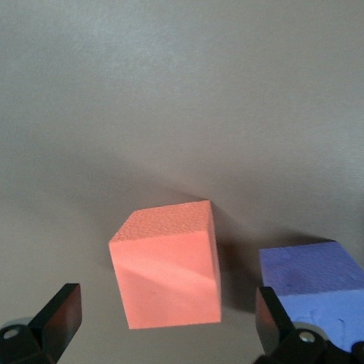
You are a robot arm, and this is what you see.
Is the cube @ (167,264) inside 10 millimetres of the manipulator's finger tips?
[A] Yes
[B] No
[B]
